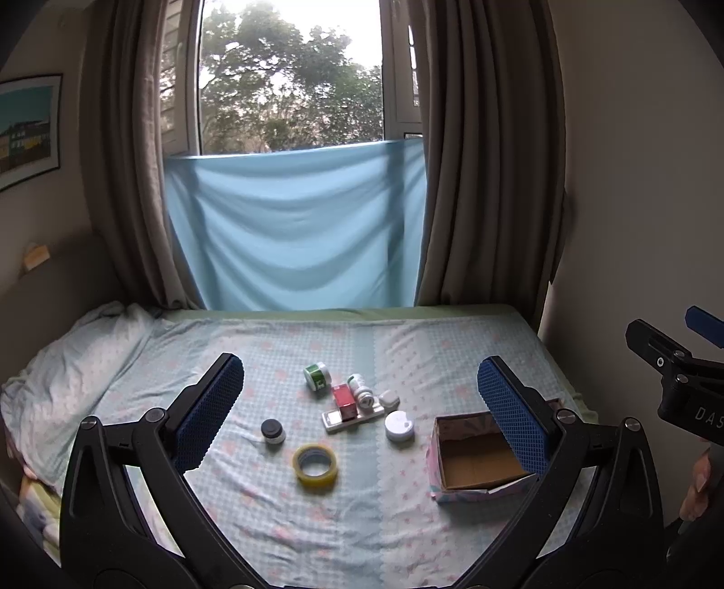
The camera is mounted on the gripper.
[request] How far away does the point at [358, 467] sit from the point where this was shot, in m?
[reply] Approximately 0.519 m.
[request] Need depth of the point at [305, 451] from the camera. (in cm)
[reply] About 52.9 cm from the camera.
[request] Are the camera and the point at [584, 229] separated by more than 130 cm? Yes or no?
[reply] no
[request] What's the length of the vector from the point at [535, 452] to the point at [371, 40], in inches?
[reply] About 51.8 in apart.
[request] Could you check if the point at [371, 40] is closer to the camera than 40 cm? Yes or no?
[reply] no
